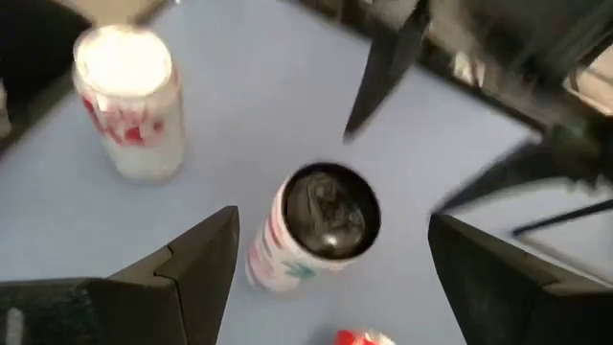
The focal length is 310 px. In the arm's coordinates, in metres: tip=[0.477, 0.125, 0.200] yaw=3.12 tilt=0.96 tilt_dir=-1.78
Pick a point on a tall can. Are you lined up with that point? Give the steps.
Tall can: pixel (124, 73)
Spot straight below the gripper: (260, 316)
Error right in the image: about -0.119 m
Error up in the image: about 0.118 m
Image right, in the arm's axes = (cos(yaw), sin(yaw)) = (cos(3.12), sin(3.12)) = (-1.000, 0.022)
Image up, in the arm's axes = (-sin(yaw), cos(yaw)) = (-0.022, -1.000)
Move = error right * image right + error up * image up = -0.119 * (-1.000, 0.022) + 0.118 * (-0.022, -1.000) = (0.116, -0.121) m
Target = tip + move = (0.477, 0.125) + (0.116, -0.121) = (0.593, 0.004) m
Length of the move = sqrt(0.116^2 + (-0.121)^2) = 0.168 m
Lined up (within 0.02 m)? 0.168 >= 0.02, so no
